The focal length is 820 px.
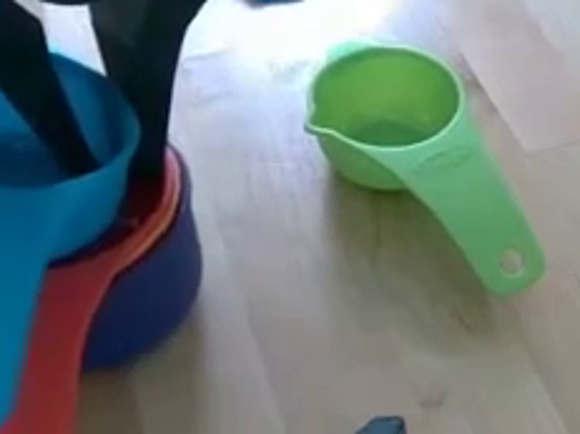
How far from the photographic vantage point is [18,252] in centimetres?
24.7

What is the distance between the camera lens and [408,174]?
317mm

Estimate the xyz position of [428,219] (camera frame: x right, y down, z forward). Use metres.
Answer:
(0.059, 0.001, 0.345)

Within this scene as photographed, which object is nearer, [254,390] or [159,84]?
[159,84]

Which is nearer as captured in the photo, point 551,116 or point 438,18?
point 551,116

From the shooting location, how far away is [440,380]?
0.961ft

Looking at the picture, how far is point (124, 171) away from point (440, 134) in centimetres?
12.4

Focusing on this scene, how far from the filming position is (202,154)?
1.246 feet

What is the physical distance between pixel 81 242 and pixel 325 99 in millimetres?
135

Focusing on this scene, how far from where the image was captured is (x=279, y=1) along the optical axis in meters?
0.451

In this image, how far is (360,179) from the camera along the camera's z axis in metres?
0.350

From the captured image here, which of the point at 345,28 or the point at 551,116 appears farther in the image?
the point at 345,28

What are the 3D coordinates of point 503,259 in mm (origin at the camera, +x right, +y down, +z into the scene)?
(80, 15, 300)

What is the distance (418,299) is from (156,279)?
0.316 ft

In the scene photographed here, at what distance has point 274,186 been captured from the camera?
1.194ft

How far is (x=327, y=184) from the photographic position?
0.363 metres

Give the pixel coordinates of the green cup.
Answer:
(410, 139)

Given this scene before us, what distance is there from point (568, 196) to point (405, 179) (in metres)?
0.082
